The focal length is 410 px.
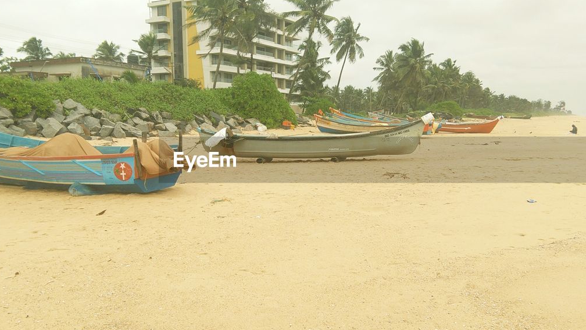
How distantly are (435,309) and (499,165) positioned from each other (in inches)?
412

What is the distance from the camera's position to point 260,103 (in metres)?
27.3

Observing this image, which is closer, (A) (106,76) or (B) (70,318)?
(B) (70,318)

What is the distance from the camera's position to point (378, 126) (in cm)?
2487

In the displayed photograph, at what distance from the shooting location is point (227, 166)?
13339 mm

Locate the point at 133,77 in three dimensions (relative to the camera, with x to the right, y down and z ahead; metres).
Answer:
(-11.53, -6.30, 29.06)

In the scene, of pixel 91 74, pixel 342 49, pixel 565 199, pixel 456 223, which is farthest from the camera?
pixel 342 49

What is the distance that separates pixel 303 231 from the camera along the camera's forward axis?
5.60 m

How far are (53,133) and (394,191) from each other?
14398 millimetres

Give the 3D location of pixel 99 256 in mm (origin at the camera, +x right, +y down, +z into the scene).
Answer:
(-2177, 1032, 4540)

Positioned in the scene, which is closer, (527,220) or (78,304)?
(78,304)

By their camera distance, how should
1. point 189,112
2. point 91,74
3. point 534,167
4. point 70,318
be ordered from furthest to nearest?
1. point 91,74
2. point 189,112
3. point 534,167
4. point 70,318

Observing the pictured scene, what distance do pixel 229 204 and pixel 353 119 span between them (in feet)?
70.0

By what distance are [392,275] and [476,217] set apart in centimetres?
273

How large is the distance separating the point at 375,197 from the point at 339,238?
2710 millimetres

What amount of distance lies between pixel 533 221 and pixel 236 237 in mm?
4130

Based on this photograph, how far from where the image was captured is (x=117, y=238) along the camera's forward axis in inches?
205

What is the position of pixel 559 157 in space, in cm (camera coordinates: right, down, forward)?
(890, -26, 1435)

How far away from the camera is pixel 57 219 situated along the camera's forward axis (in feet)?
20.0

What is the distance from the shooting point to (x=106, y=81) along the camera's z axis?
2281cm

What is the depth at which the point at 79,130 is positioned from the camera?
17319mm

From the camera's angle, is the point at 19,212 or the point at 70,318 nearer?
the point at 70,318

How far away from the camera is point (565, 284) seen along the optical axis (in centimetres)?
386
